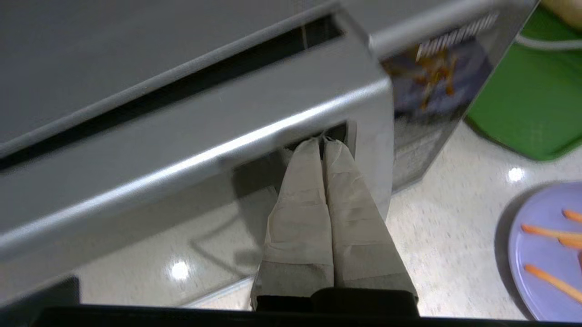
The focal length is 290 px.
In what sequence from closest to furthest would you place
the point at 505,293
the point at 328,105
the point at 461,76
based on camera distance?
the point at 328,105 → the point at 461,76 → the point at 505,293

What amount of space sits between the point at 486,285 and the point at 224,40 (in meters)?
0.366

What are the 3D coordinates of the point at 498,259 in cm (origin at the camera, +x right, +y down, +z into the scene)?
(23.6, 10.9, 32.9)

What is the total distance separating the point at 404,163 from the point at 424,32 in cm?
16.4

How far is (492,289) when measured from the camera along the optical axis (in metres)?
0.317

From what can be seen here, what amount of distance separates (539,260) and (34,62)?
1.509ft

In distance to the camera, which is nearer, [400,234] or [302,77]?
[302,77]

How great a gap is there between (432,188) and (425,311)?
14.6cm

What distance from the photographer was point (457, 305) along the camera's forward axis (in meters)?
0.315

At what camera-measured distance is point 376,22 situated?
11.1cm

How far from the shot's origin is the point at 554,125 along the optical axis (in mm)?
378

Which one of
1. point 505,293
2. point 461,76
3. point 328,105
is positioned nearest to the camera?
point 328,105

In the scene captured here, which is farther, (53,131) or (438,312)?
(438,312)

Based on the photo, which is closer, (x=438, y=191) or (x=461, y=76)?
(x=461, y=76)

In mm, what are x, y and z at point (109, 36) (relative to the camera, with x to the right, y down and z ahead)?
(-80, -56, 128)

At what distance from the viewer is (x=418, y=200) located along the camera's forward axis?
14.53 inches

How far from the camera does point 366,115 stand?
0.112 meters

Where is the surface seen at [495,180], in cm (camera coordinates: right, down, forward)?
(25.9, 2.1, 36.6)

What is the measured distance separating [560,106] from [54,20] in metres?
0.537

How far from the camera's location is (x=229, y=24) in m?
0.120

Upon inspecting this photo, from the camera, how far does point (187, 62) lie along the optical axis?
0.114 m

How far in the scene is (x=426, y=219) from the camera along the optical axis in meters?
0.358

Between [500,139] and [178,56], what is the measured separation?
0.401 meters
